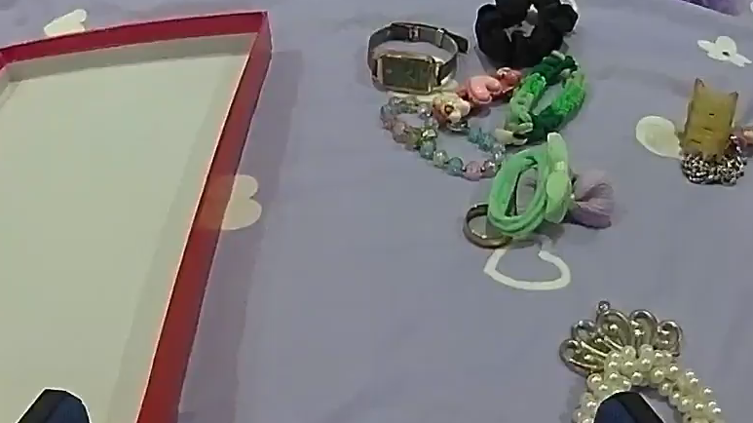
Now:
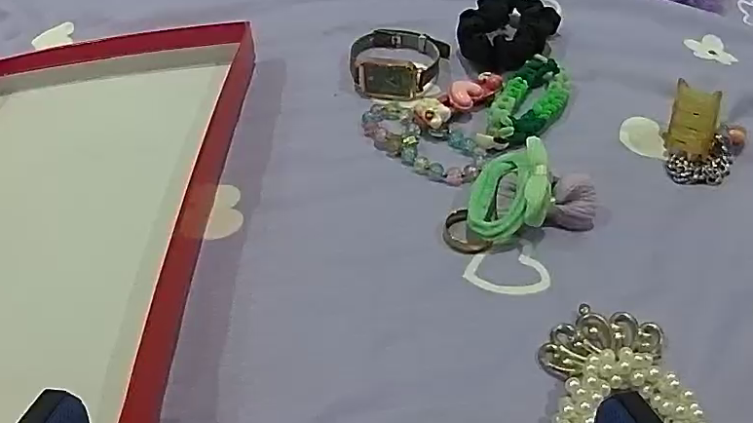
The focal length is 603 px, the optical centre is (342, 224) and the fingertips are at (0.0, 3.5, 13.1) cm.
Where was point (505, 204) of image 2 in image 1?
[525, 200]
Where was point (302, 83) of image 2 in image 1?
[319, 74]
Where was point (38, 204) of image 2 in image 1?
[51, 192]
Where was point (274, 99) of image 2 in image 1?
[290, 91]
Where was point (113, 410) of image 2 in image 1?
[132, 403]
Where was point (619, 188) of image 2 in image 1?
[634, 186]
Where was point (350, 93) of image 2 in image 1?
[367, 85]
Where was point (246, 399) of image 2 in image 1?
[264, 391]
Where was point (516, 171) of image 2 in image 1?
[537, 166]
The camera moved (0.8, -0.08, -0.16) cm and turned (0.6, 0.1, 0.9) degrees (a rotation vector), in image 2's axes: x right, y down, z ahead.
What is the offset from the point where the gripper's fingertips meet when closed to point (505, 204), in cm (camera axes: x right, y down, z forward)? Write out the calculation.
Same point in image 1: (525, 200)
Lens distortion: too large to triangulate
Depth by eye ~ 27.1 cm
Right of the camera ~ 7.5 cm
Down from the camera ~ -0.9 cm
Offset = (right, down, depth) - fingertips = (7.5, -0.9, 27.1) - (0.0, 3.5, 13.1) = (7.5, -4.4, 14.0) cm
Is that point where the fingertips would close? no
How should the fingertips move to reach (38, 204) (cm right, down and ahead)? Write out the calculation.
Same point in image 1: (51, 192)
Lens distortion: too large to triangulate
Depth by eye ~ 30.4 cm
Right of the camera ~ -16.8 cm
Down from the camera ~ -1.1 cm
Offset = (right, down, depth) - fingertips = (-16.8, -1.1, 30.4) - (0.0, 3.5, 13.1) = (-16.8, -4.6, 17.3) cm
Is that point where the fingertips would close? no
